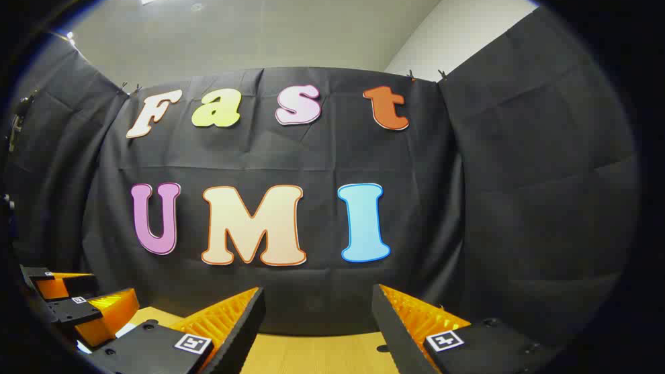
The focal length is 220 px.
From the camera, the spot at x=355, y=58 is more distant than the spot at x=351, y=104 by 47 inches.
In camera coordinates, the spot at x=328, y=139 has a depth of 34 inches.
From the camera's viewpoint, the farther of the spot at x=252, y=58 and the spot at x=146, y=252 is the spot at x=252, y=58.
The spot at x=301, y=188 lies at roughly 31 inches from the camera.
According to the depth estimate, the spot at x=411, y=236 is 30 inches from the camera.
